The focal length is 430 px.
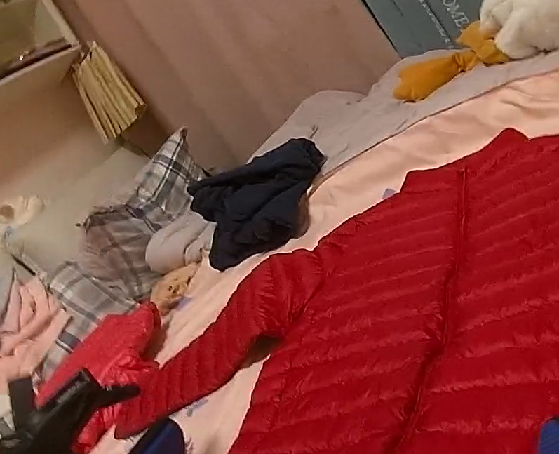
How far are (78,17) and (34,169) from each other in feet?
2.486

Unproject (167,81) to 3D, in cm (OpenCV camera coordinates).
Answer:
(-51.0, -65.0, 180.1)

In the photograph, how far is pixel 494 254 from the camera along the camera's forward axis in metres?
0.356

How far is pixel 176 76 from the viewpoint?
5.830 ft

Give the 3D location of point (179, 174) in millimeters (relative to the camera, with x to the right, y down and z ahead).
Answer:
(-365, -197, 1547)

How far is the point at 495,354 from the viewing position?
0.253m

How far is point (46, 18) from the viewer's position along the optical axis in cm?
169.2

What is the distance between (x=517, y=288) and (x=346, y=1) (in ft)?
4.397

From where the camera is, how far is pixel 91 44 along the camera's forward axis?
167.3 centimetres

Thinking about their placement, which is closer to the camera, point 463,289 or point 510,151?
point 463,289

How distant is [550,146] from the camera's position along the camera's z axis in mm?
438

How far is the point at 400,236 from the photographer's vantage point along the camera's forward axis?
0.510 metres

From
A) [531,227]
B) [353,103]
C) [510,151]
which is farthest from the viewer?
[353,103]

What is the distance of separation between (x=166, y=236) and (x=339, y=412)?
38.11 inches

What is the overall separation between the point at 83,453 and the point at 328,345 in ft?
1.903

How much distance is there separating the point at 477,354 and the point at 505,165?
0.301 meters

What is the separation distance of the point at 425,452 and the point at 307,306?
0.318 metres

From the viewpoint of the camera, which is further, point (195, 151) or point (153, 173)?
point (195, 151)

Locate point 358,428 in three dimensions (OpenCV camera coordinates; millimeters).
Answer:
(52, 138, 271)

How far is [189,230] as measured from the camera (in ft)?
3.826

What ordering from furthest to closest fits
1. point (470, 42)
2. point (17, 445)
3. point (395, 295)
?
point (470, 42) > point (395, 295) > point (17, 445)

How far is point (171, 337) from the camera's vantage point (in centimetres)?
86.9

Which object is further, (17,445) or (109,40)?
(109,40)
